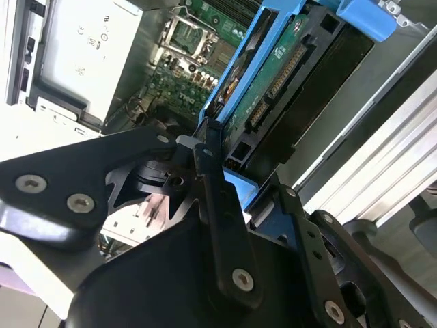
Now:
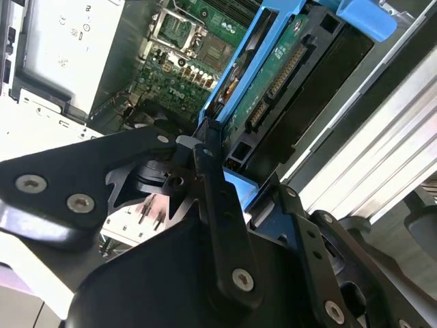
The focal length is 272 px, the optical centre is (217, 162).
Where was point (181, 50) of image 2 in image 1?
[192, 56]
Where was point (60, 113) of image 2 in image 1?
[76, 120]
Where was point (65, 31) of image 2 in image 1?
[83, 41]
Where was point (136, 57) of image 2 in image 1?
[146, 63]
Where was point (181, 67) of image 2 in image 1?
[192, 73]
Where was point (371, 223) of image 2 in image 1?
[377, 226]
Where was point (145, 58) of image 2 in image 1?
[155, 64]
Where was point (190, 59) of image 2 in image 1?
[200, 65]
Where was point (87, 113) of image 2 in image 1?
[102, 120]
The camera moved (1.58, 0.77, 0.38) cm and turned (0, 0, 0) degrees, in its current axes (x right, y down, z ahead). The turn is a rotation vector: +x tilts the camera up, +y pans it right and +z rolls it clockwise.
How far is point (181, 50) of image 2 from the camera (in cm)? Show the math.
Match in image 1: (192, 56)
Lens distortion: small
With the camera's turn undone = (192, 56) rotated by (0, 0, 0) degrees = (192, 56)
Disparity in x = 192 − 181 = 11 px
Pixels from centre = 192 − 217 = -25 px
Depth = (focal length × move right − pixels from centre × move ahead) / disparity = (272 × 1.58 − (-25) × 0.38) / 11 = (429.76 − (-9.5)) / 11 = 439.26 / 11 = 39.9 cm
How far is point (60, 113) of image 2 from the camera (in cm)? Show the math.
Match in image 1: (76, 120)
Lens distortion: small
With the camera's turn undone = (76, 120) rotated by (0, 0, 0) degrees = (76, 120)
Disparity in x = 76 − 60 = 16 px
Pixels from centre = 76 − 217 = -141 px
Depth = (focal length × move right − pixels from centre × move ahead) / disparity = (272 × 1.58 − (-141) × 0.38) / 16 = (429.76 − (-53.58)) / 16 = 483.34 / 16 = 30.2 cm
